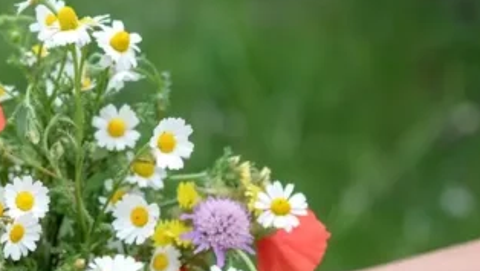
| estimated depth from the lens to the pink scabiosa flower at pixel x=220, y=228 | 892 mm |
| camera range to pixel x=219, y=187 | 920 mm |
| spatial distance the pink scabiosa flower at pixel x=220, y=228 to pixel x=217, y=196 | 32 mm |
